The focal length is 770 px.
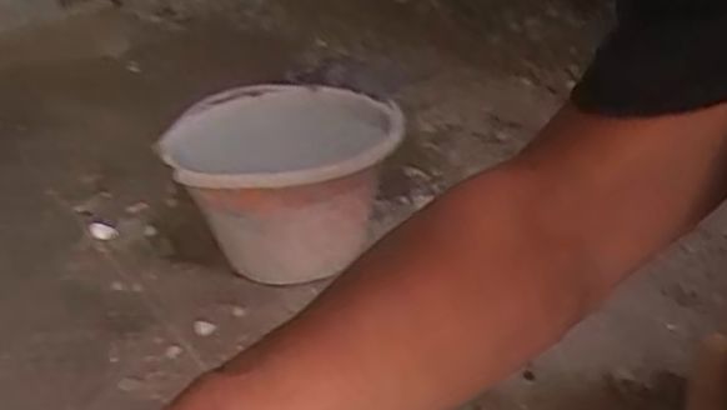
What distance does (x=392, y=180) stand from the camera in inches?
40.13

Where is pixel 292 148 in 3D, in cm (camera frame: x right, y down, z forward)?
(-8.8, -7.1, 95.7)

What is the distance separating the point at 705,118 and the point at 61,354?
70.2 cm

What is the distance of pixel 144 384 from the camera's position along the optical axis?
0.739 meters

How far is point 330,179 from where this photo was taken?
0.797 meters

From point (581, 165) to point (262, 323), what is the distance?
1.834 ft

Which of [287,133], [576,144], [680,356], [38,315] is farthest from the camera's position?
[287,133]

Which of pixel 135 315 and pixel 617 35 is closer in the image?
pixel 617 35

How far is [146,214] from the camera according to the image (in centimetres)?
111.8

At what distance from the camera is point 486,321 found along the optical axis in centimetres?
31.3

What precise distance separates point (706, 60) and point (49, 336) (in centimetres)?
74.4

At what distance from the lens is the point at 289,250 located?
2.766 ft

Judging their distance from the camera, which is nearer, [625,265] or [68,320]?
[625,265]

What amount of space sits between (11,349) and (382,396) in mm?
644

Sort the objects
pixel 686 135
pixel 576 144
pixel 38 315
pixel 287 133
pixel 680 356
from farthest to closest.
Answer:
pixel 287 133, pixel 38 315, pixel 680 356, pixel 576 144, pixel 686 135

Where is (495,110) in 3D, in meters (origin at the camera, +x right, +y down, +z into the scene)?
(0.224, -0.161, 1.310)

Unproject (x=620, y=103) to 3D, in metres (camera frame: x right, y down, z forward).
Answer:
(0.099, -0.039, 0.297)

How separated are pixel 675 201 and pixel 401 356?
12.8cm

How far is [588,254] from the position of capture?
0.319 meters

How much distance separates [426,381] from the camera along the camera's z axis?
0.994 ft

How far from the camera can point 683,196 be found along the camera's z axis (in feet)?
1.019

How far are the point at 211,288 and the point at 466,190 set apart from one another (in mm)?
623

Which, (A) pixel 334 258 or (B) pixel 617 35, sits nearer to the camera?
(B) pixel 617 35
